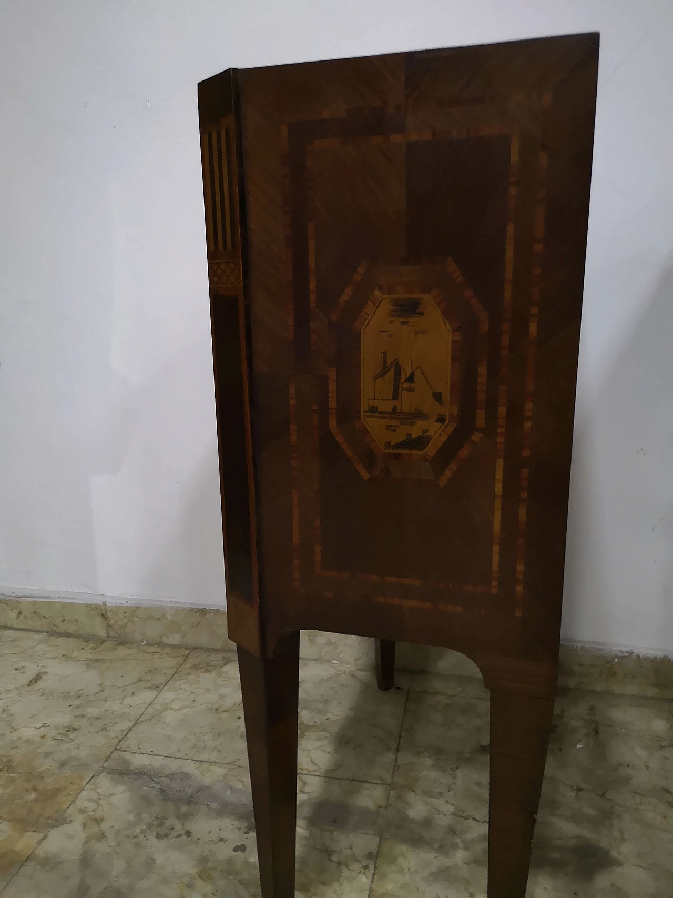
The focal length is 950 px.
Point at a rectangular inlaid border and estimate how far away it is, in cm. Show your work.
Location: (502, 366)
Opposite edges: (409, 600), (463, 129)
Span in pixels = sqrt((463 - 409)^2 + (600 - 129)^2) = 474 px
Physical span ≈ 45.5 cm
Distance = focal length * physical span / span in pixels = 950 * 45.5 / 474 = 91.2 cm
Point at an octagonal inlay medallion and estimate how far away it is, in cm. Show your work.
Location: (406, 373)
Opposite edges: (404, 452), (407, 295)
Span in pixels = sqrt((407 - 404)^2 + (452 - 295)^2) = 157 px
Physical span ≈ 15.7 cm
Distance = focal length * physical span / span in pixels = 950 * 15.7 / 157 = 95.0 cm
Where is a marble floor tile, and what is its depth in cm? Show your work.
Location: (325, 718)
Opposite edges: (147, 713), (400, 724)
Span in pixels = sqrt((400 - 147)^2 + (724 - 713)^2) = 253 px
Physical span ≈ 41.8 cm
Distance = focal length * physical span / span in pixels = 950 * 41.8 / 253 = 157.0 cm
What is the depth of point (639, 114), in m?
1.379
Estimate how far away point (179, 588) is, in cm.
179.3
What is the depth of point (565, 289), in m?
0.903
